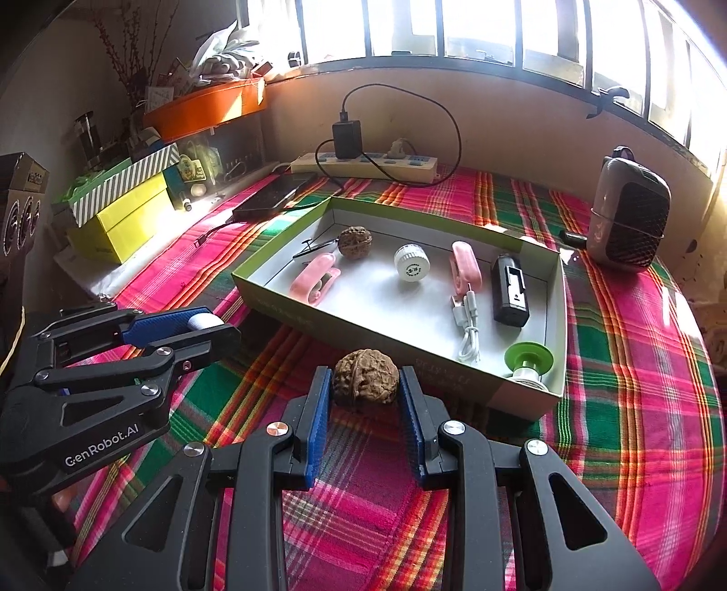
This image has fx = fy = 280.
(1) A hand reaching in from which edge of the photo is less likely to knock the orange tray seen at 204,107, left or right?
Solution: right
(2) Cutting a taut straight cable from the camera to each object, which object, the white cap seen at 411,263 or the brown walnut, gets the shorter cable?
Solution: the brown walnut
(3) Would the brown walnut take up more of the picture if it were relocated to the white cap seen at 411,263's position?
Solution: no
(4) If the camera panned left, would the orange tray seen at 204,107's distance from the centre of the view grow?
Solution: no
